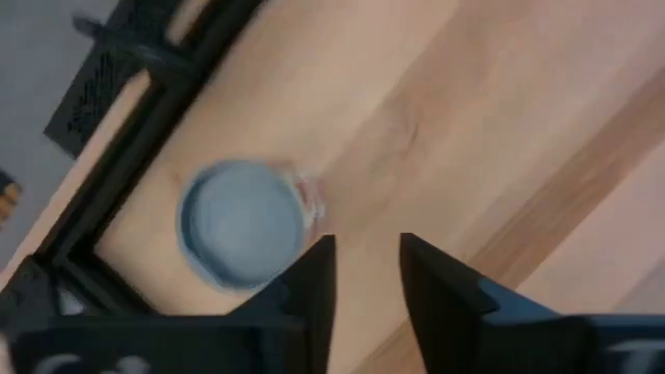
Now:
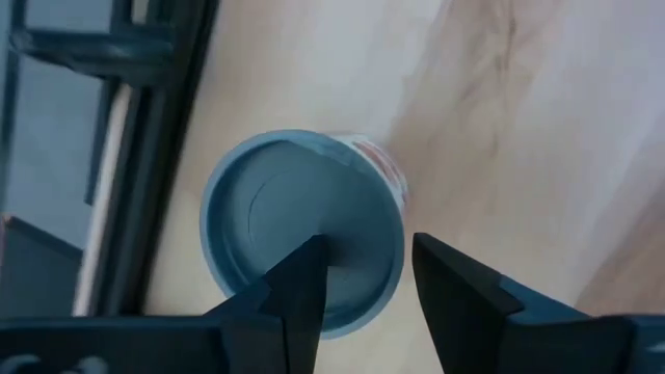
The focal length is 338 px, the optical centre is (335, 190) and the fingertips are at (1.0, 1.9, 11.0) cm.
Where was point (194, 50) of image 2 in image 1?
[203, 73]
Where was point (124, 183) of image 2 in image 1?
[127, 135]
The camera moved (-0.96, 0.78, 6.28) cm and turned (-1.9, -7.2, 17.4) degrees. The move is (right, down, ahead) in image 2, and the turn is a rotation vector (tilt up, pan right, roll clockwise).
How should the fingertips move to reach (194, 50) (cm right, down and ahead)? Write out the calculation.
In image 1: (203, 73)
Lens distortion: small
Without the rotation = (203, 73) rotated by (1.9, 7.2, -17.4) degrees = (219, 103)
Shift in y = 103 − 50 = 53 px
Pixels from centre = 103 − 190 = -87 px
Depth = (focal length × move down − pixels from centre × move ahead) ÷ shift = (338 × 0.78 − (-87) × 6.28) ÷ 53 = (263.64 − (-546.36)) ÷ 53 = 810 ÷ 53 = 15.3 cm
Right of the camera = (x − centre x) × depth ÷ focal length = (194 − 335) × 15.3 ÷ 338 = -6.4 cm
Down from the camera = (y − centre y) × depth ÷ focal length = (50 − 190) × 15.3 ÷ 338 = -6.3 cm
Offset = (right, down, depth) − fingertips = (-6.4, -6.3, 15.3) − (1.0, 1.9, 11.0) = (-7.4, -8.2, 4.3) cm
Between the fingers? no
